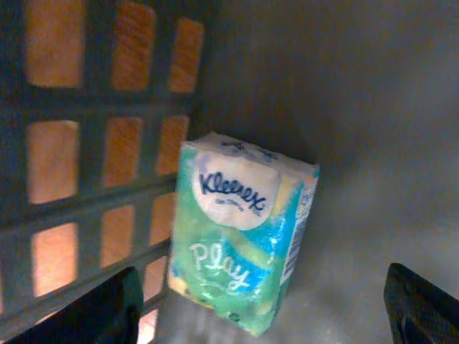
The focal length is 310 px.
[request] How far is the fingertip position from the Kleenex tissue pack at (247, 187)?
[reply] approx 36 millimeters
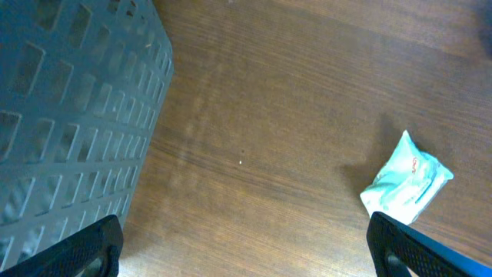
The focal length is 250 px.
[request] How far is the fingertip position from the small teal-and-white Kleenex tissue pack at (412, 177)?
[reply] approx 293 millimeters
